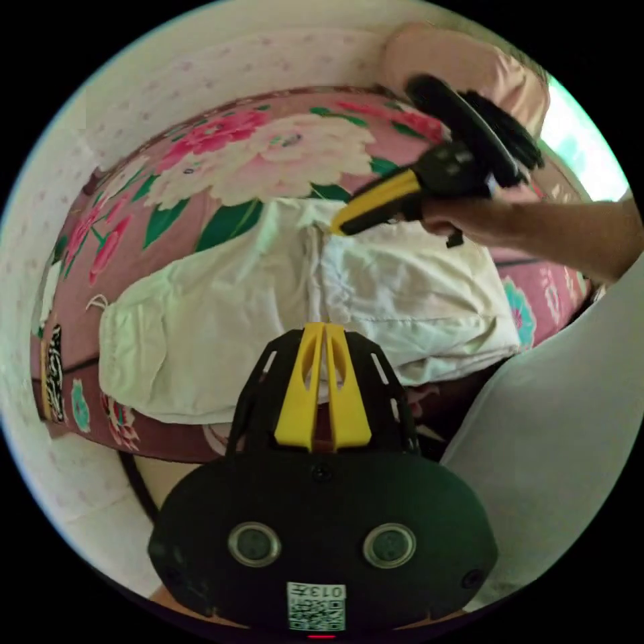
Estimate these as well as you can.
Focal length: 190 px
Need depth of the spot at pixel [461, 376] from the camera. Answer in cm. 20.8cm.
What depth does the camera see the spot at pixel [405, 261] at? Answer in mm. 221mm.
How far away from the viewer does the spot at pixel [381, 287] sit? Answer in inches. 8.4in.
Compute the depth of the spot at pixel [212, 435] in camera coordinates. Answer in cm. 19.3cm.
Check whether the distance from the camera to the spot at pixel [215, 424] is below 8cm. No.
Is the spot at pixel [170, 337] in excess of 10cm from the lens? Yes.
